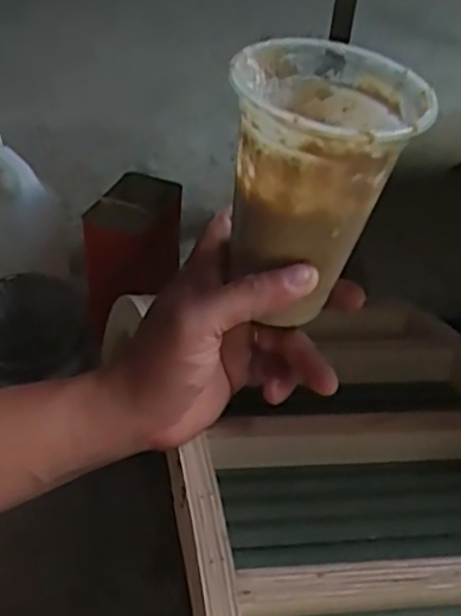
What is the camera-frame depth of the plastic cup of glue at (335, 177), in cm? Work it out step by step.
Edge pixels: (300, 37), (300, 325)
True size across the line of sight ≈ 14.7 cm
Size in pixels = 325 − 37 = 288 px
Focal length ≈ 690 px
Depth = focal length × true size ÷ size in pixels = 690 × 14.7 ÷ 288 = 35.2 cm
